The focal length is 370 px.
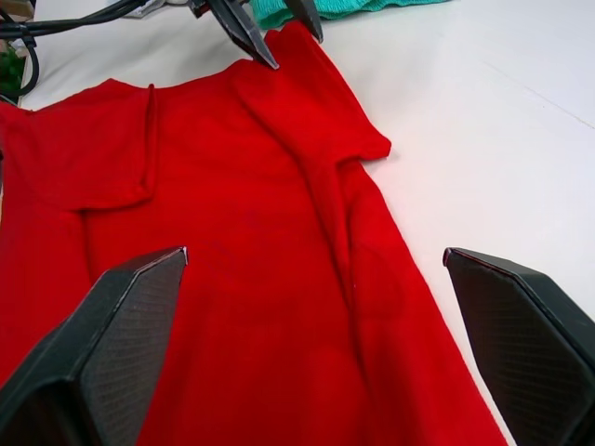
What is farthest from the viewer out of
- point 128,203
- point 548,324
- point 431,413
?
point 128,203

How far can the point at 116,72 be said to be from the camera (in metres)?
0.332

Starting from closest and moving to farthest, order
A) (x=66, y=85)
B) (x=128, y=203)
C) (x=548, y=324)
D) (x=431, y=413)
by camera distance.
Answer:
(x=548, y=324) < (x=431, y=413) < (x=128, y=203) < (x=66, y=85)

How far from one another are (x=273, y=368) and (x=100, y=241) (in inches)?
4.95

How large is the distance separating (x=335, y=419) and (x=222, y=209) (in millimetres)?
127

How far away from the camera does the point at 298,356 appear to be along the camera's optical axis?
0.156m

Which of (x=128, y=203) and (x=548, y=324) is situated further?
(x=128, y=203)

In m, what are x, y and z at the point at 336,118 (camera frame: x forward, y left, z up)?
(0.250, -0.026, 0.070)

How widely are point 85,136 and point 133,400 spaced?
0.793 ft

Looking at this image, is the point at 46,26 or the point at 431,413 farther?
the point at 46,26

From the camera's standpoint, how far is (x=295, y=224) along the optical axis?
0.203 m

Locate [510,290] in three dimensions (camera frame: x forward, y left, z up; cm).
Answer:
(7.1, -4.2, -1.4)

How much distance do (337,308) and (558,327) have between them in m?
0.115

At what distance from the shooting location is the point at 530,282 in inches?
2.74

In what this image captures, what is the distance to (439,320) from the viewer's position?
0.159 metres

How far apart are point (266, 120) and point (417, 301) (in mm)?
159

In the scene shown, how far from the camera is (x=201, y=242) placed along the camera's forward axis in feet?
0.657

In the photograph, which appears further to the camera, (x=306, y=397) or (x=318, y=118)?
(x=318, y=118)

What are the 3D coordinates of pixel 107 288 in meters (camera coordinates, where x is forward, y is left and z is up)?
(0.068, 0.036, -0.013)

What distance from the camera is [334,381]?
14.8 cm

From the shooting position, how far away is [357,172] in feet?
0.731

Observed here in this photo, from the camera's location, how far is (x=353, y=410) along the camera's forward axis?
0.465 ft

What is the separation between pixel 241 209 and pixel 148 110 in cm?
12.6
